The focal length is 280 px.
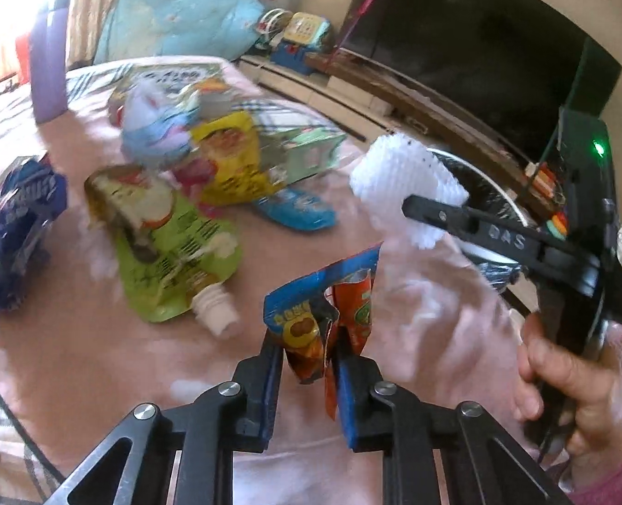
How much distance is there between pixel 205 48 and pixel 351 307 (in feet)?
5.45

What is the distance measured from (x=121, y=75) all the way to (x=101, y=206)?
1.406ft

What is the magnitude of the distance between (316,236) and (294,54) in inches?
56.38

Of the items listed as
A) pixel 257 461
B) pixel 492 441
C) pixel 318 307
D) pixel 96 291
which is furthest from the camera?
pixel 96 291

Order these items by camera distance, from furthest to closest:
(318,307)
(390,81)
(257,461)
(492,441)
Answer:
(390,81)
(257,461)
(318,307)
(492,441)

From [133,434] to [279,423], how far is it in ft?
0.33

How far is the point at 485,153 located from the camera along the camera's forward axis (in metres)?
0.88

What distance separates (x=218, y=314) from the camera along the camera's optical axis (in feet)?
0.49

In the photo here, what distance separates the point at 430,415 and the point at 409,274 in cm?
17.5

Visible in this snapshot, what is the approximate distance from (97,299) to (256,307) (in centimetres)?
10.6

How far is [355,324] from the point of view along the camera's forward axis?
0.328 ft

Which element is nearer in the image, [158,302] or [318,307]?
[318,307]

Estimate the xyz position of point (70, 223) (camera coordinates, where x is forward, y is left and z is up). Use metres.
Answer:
(0.168, 0.193, 0.026)

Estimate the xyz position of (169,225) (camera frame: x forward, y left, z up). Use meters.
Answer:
(0.163, 0.088, 0.018)

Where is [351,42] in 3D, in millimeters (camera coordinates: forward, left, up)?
(1154, -211, 1077)

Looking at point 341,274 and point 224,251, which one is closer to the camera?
point 341,274

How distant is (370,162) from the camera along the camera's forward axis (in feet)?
0.66

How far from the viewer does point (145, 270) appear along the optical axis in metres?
0.15

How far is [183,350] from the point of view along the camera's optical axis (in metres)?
0.14

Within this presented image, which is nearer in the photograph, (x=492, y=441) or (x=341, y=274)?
(x=492, y=441)

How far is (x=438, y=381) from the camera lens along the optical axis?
0.561ft

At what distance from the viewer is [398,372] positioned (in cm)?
16.9

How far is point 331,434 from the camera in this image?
0.443ft
